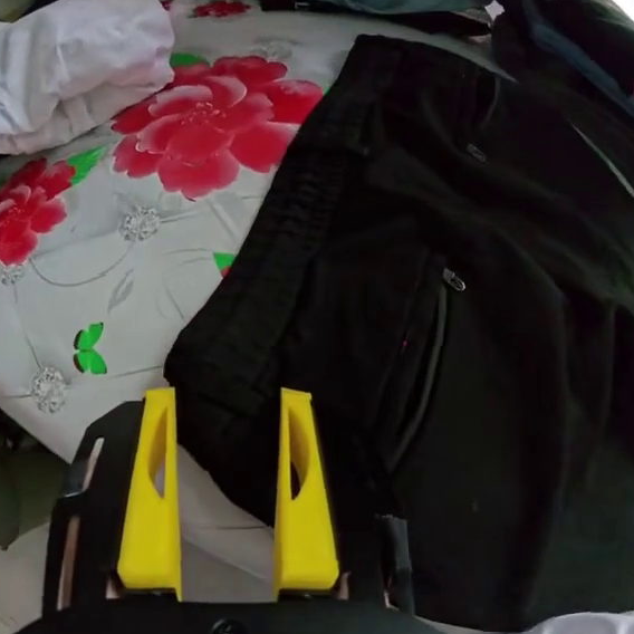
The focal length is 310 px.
What is the Euclidean distance between pixel 159,202 and the flower-printed bed located at 65,238? Answer in millimetres. Reply in plain English.
The Euclidean distance from pixel 159,202 to the flower-printed bed located at 65,238 measures 86 mm.
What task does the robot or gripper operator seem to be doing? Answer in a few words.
Handling or folding clothes
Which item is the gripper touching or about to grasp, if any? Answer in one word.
Pants
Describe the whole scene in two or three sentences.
A gripper with yellow fingers reaches toward a black garment with an elastic waistband and zippered pockets. The garment lies on a white surface printed with red flowers, green leaves and butterflies. A crumpled white cloth sits at the upper left, and other dark fabric is visible along the top.
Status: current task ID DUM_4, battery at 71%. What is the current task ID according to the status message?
The current task ID is DUM_4.
